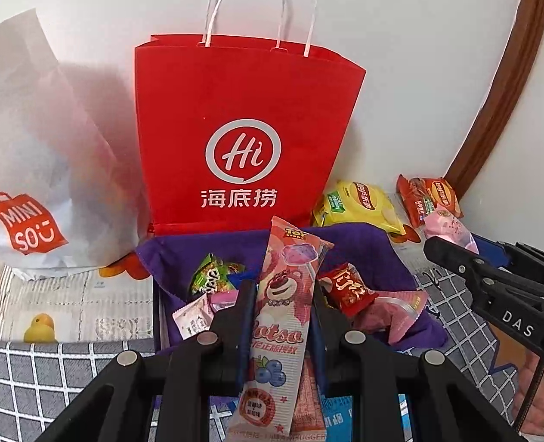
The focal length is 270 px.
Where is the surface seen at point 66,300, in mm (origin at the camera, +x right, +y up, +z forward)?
(-271, -104, 259)

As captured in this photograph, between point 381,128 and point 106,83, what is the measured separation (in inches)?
17.78

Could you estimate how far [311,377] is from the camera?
8.4cm

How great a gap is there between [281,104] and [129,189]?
0.718ft

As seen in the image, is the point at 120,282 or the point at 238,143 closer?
the point at 238,143

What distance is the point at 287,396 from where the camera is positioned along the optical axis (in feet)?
0.257

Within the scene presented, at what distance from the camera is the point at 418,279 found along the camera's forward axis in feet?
1.239

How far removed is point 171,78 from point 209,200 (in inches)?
6.17

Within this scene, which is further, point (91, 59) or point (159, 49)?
point (91, 59)

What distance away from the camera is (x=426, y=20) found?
28.1 centimetres

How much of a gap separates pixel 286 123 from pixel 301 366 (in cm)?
24.0

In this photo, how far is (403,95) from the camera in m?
0.393

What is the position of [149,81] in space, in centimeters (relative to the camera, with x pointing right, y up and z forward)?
(-11.0, 12.4, 19.5)

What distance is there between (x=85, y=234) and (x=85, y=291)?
8.7 cm

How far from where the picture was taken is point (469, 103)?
16.99 inches

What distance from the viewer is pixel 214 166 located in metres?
0.287

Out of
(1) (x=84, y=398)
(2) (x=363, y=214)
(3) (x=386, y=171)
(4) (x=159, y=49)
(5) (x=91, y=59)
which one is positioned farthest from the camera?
(3) (x=386, y=171)

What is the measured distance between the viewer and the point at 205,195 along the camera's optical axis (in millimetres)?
313

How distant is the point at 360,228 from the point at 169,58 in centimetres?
35.3

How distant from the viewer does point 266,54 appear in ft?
0.678

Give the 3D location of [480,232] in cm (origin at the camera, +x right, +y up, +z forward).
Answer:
(54.5, -3.0, 53.6)

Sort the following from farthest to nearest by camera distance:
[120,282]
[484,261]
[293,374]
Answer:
[120,282] → [484,261] → [293,374]

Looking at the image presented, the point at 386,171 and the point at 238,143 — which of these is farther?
the point at 386,171
